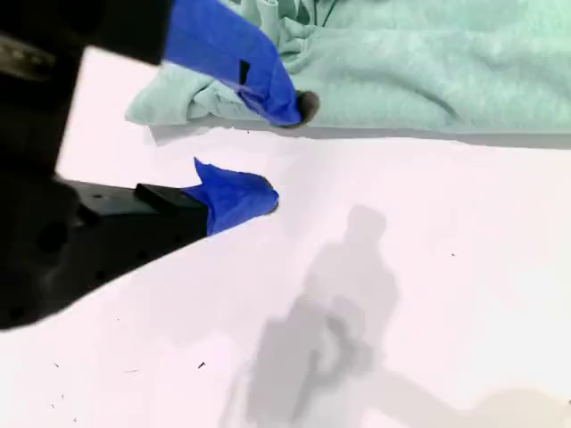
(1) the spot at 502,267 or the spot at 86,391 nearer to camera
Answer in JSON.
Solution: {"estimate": "spot at 502,267"}
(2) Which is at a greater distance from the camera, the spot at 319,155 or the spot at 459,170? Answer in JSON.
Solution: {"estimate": "spot at 319,155"}
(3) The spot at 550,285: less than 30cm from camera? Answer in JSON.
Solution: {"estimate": true}
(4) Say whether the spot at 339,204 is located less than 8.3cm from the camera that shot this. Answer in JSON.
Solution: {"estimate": false}
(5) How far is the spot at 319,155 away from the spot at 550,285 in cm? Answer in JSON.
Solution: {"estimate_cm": 11.2}
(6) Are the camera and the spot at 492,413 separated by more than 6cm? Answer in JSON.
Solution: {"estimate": true}
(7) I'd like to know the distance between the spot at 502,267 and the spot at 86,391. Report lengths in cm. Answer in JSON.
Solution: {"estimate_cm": 23.4}
